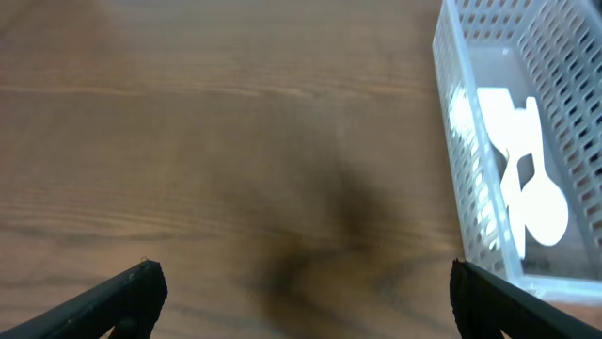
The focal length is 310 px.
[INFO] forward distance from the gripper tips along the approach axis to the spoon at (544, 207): 6.4 inches
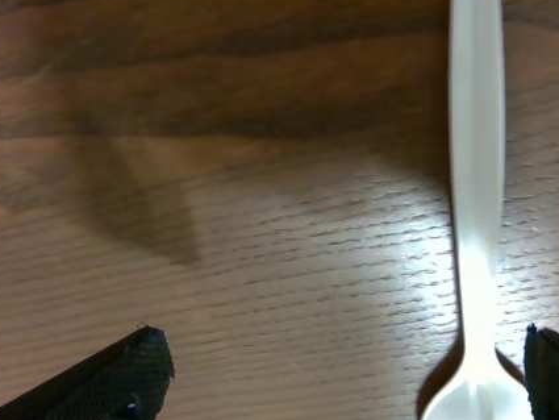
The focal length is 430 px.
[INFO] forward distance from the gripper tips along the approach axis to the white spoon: 0.9 inches
